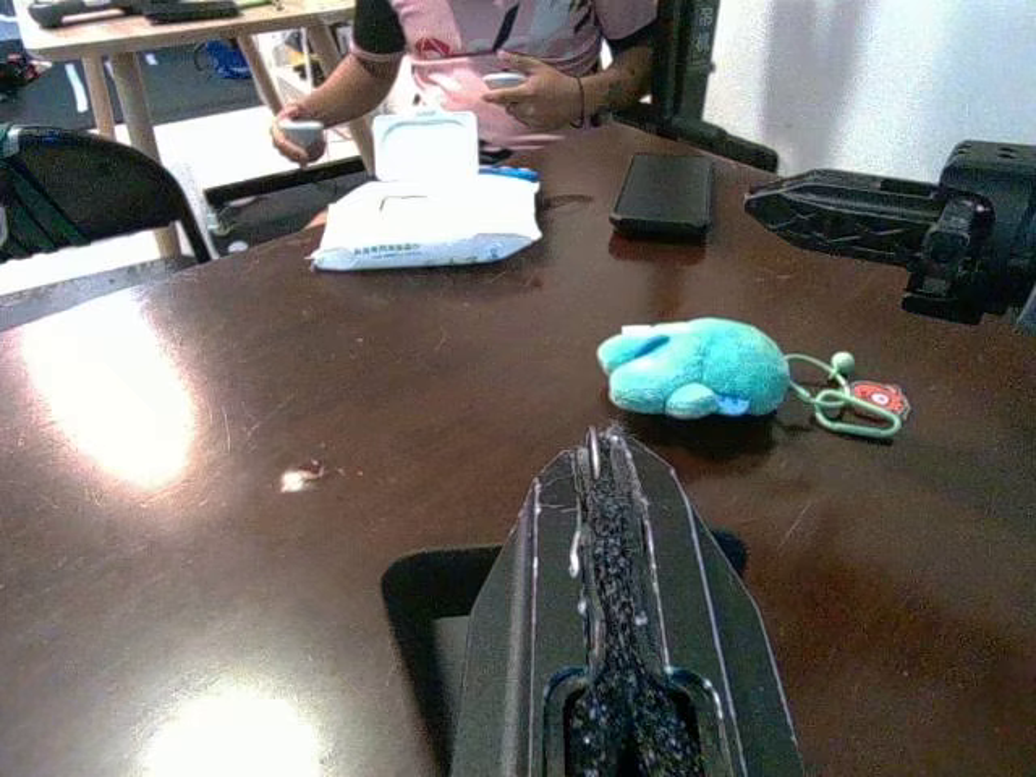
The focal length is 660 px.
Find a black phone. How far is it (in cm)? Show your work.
Location: (664, 201)
Edges: (618, 194), (710, 198)
Apparent span = √((710 − 618)² + (198 − 194)²) = 92 px
Real span ≈ 7.3 cm
Depth = focal length × real span ÷ apparent span = 660 × 7.3 ÷ 92 = 52.4 cm
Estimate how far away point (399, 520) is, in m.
0.30
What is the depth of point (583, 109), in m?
0.93
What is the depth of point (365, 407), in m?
0.36
